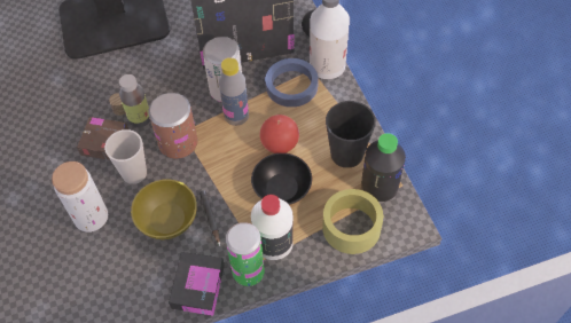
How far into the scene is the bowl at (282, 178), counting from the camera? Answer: 1.28 m
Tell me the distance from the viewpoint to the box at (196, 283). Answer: 1.15 m
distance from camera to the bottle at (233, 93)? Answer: 1.26 m
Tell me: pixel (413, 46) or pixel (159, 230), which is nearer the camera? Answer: pixel (159, 230)
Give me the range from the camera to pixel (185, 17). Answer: 1.49 m
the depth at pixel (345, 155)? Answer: 1.24 m
